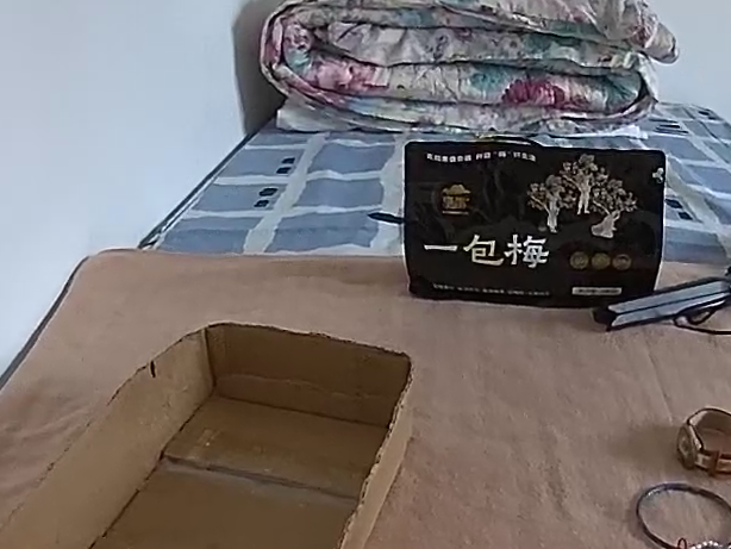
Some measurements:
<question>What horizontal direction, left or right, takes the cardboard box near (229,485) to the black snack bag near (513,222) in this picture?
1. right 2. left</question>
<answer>1.</answer>
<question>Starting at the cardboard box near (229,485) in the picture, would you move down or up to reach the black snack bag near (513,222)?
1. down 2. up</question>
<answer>2.</answer>
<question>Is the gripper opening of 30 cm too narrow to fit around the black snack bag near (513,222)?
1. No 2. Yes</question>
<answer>1.</answer>
